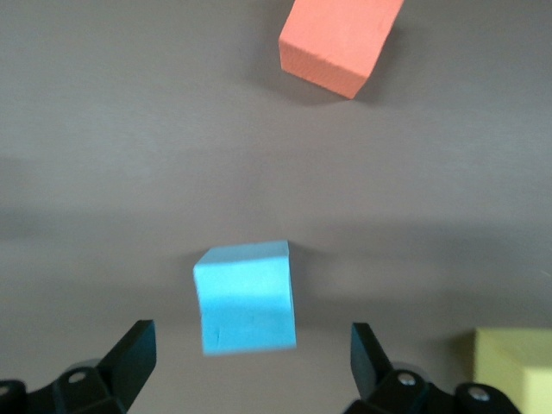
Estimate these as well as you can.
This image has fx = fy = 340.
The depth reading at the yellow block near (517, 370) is 0.226 m.
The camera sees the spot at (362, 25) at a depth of 0.201 m.
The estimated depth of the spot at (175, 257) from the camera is 0.277 m.
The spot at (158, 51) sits 0.263 m from the camera.
